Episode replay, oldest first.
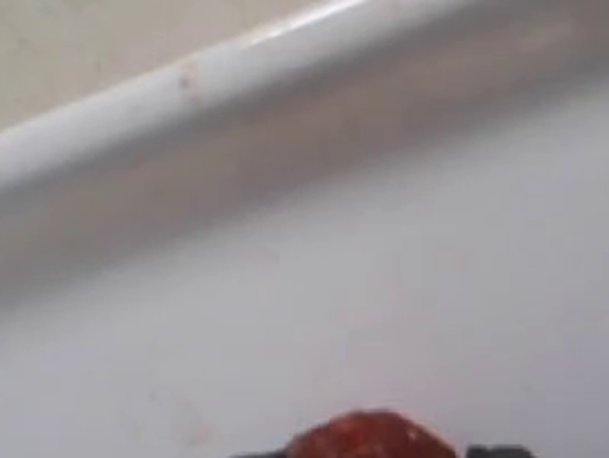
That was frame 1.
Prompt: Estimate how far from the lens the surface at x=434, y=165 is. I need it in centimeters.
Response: The camera is 13.2 centimetres from the surface at x=434, y=165.

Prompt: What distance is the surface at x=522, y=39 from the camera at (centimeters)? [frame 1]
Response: Close to 12.7 centimetres.

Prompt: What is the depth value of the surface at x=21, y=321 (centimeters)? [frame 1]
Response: Roughly 14.4 centimetres from the viewpoint.

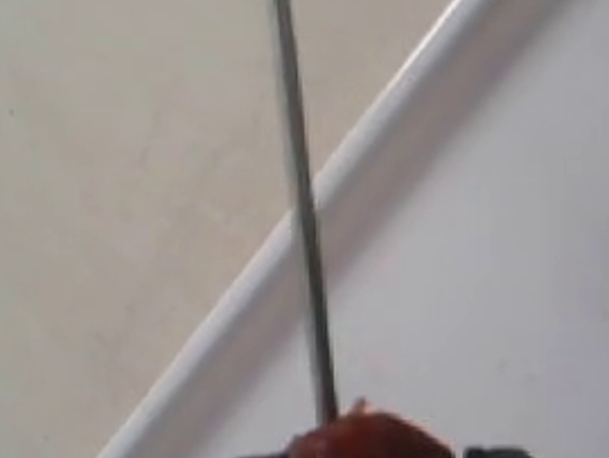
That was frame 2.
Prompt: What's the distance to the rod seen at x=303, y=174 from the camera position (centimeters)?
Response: Around 27.6 centimetres.

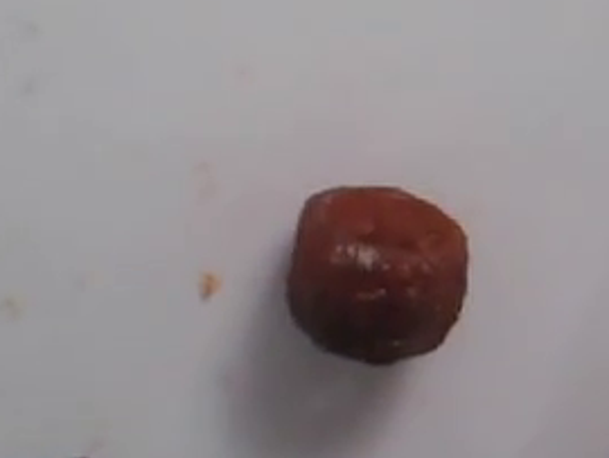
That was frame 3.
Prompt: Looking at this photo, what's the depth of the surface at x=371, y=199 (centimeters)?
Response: 14.5 centimetres, roughly.

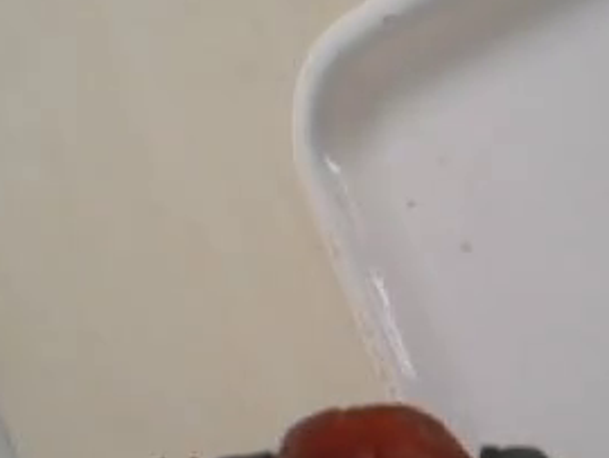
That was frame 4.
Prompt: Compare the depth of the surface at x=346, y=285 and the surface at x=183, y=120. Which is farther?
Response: I'd go with the surface at x=183, y=120.

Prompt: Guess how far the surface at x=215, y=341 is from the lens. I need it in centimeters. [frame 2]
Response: Depth: 29.5 centimetres.

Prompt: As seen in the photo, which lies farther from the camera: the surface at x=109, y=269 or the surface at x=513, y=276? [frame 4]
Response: Looks like the surface at x=109, y=269.

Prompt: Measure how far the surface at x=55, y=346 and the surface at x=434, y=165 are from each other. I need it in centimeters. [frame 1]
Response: It's about 5.3 centimetres.

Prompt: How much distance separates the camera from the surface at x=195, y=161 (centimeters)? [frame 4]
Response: It's 29.8 centimetres away.

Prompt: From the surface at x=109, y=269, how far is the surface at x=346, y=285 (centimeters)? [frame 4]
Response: Roughly 10.9 centimetres in a straight line.

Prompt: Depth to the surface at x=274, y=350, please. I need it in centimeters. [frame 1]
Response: About 13.7 centimetres from the camera.

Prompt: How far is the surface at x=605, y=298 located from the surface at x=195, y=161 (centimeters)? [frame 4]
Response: Estimated: 12.5 centimetres.

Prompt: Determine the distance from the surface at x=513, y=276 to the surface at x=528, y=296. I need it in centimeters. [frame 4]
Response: About 0.5 centimetres apart.

